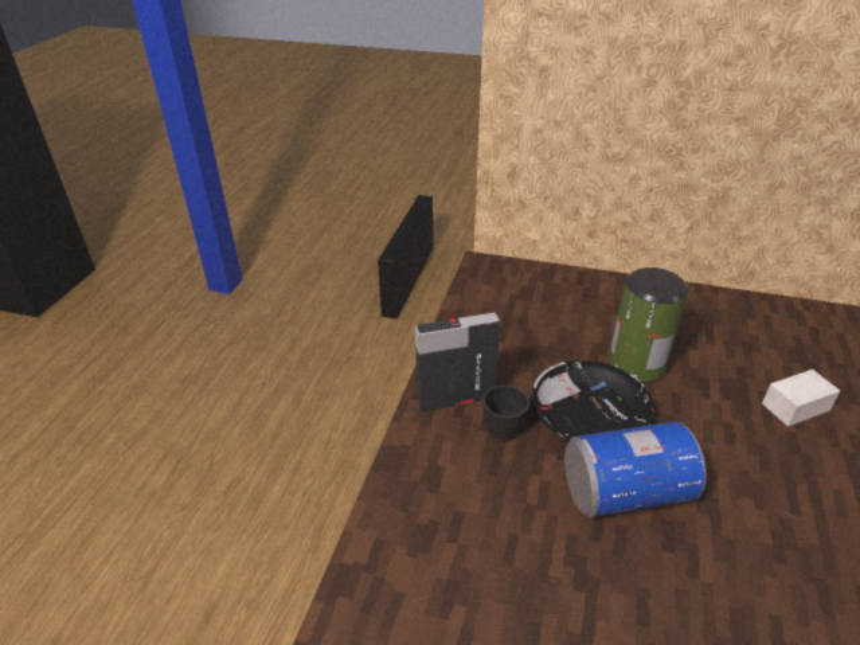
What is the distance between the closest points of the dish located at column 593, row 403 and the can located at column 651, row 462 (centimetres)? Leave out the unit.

1

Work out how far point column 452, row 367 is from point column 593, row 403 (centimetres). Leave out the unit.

17

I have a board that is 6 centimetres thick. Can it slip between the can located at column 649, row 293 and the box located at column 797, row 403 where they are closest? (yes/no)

Yes.

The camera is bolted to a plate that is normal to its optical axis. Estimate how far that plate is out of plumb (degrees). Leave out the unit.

38

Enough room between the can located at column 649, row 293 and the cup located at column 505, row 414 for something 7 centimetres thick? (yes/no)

Yes.

